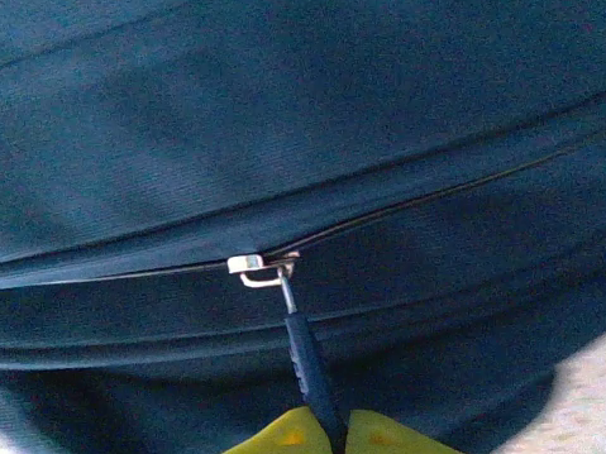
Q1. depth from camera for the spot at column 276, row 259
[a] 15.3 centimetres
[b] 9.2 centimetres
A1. [a] 15.3 centimetres

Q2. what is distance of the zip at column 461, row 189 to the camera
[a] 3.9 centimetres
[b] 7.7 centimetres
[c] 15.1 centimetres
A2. [c] 15.1 centimetres

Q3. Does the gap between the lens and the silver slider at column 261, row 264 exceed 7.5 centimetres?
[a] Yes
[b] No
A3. [a] Yes

